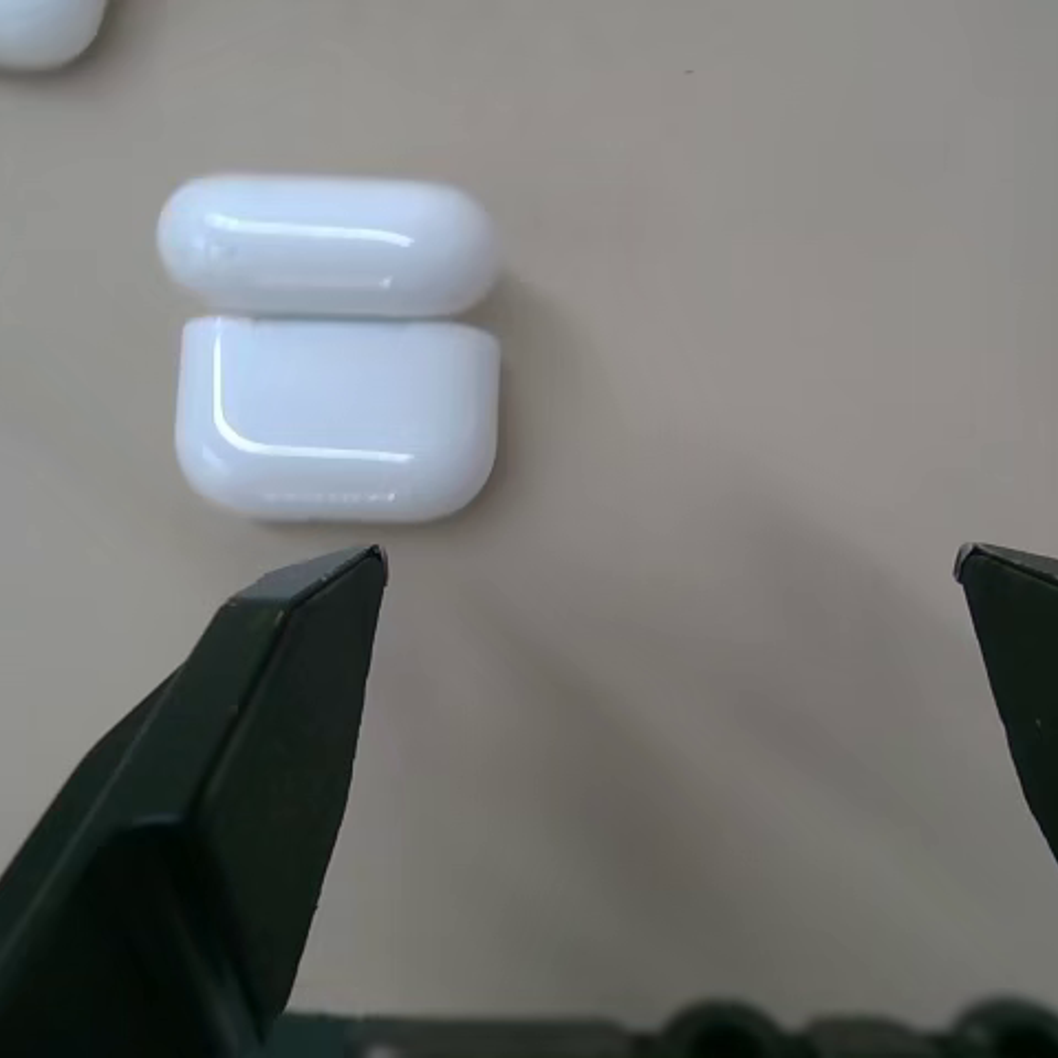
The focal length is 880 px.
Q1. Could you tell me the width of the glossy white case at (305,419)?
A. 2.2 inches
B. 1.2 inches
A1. B.

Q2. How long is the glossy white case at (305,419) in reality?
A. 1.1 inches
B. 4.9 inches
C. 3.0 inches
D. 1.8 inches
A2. D.

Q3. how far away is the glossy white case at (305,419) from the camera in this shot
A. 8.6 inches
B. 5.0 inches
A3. B.

